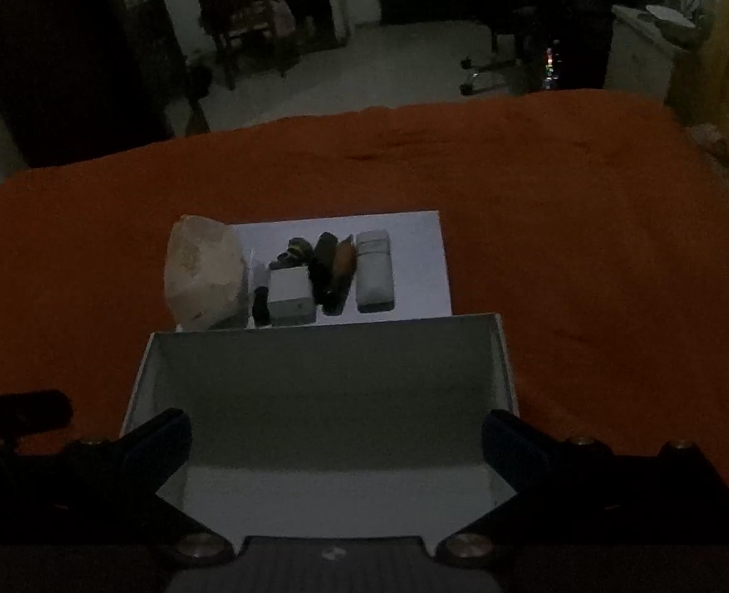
Relative to the camera, pixel 282,19 sits at a depth of 227.7 cm.
Relative to the camera, pixel 728,337 sits at a depth of 49.8 cm.
The estimated depth of pixel 402,396 from the camera is 51.4 cm.
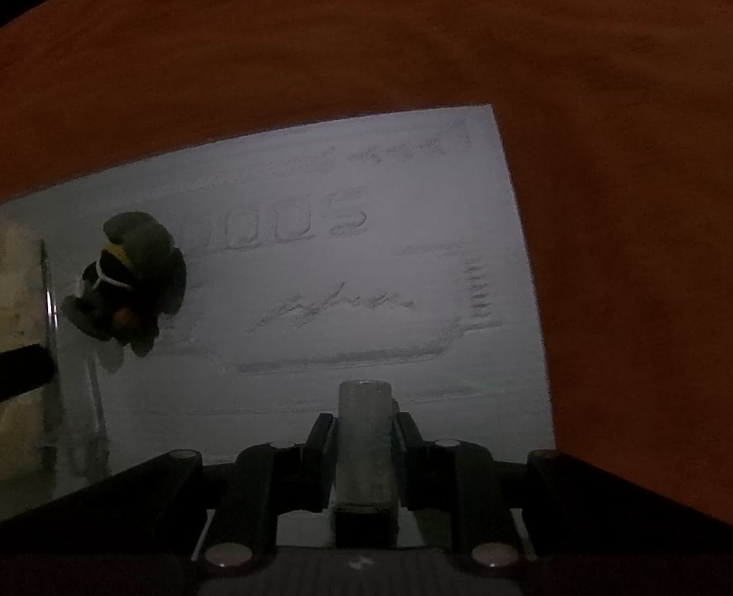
Relative to the camera, pixel 369,294 sits at a depth of 20.5 cm.
Relative to the camera, pixel 129,399 sits at a depth of 20.4 cm.
The estimated depth of pixel 103,374 from the camera is 20.9 cm.
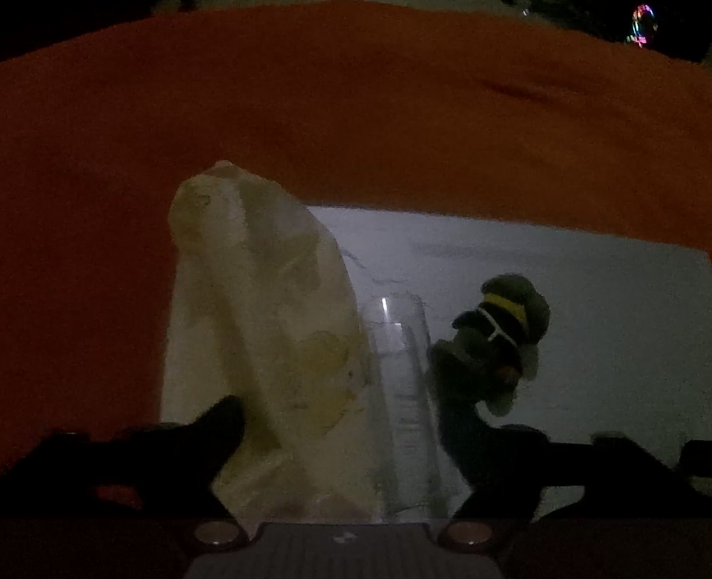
Relative to the camera, pixel 458,309 sits at a depth of 22.4 cm.
Relative to the camera, pixel 372,44 sits at a depth of 43.7 cm.
The estimated depth of pixel 11,100 from the camera is 40.9 cm.
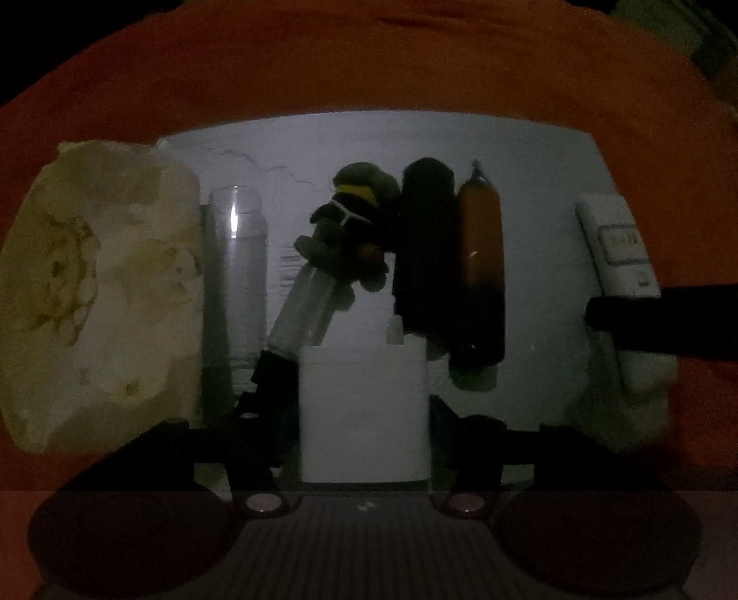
Relative to the camera, pixel 550,499 sits at a depth of 5.6 cm.
Relative to the camera, pixel 354,467 sits at a depth of 12.0 cm.
The estimated depth of pixel 615,252 from the camera is 17.4 cm.
